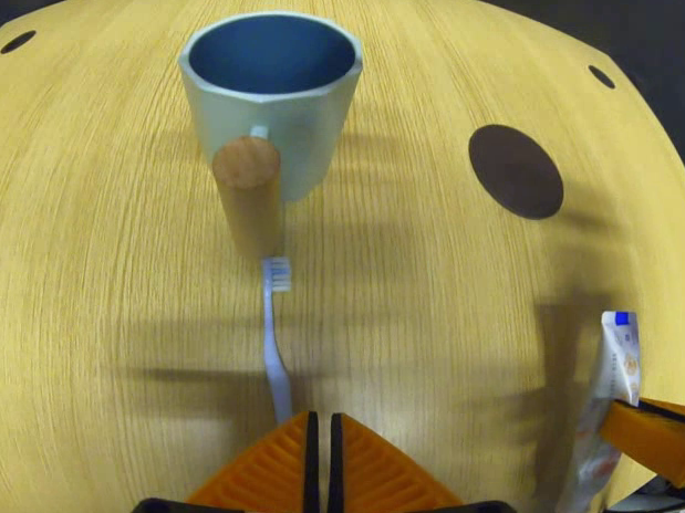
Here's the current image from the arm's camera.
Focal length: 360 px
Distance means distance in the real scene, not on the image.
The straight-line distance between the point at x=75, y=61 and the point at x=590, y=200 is 21.6in.
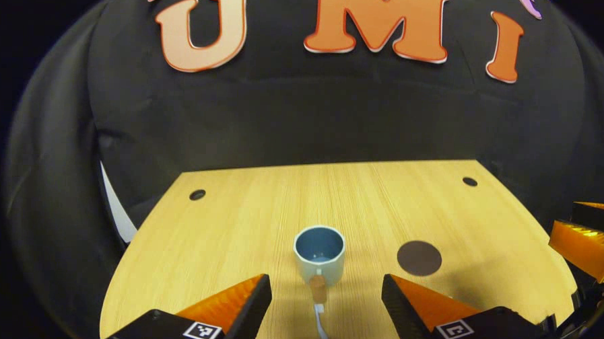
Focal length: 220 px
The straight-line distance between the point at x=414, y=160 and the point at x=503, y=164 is 14.8in.
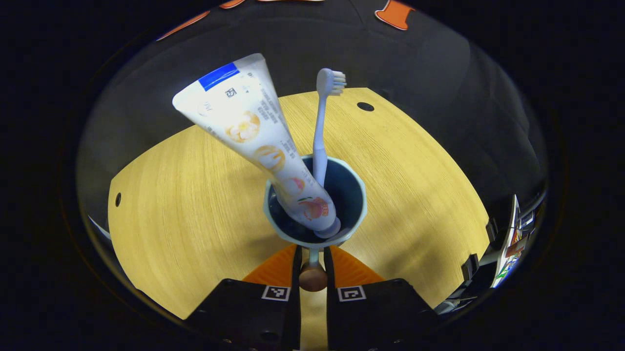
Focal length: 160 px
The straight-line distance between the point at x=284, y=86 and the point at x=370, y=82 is 13.7in.
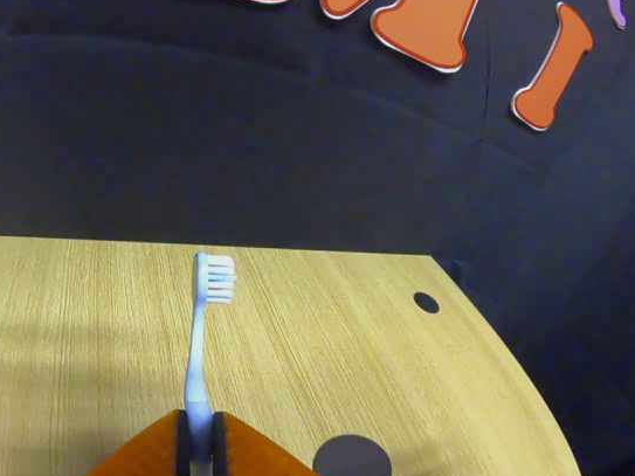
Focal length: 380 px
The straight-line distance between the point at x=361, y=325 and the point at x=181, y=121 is 15.7in.
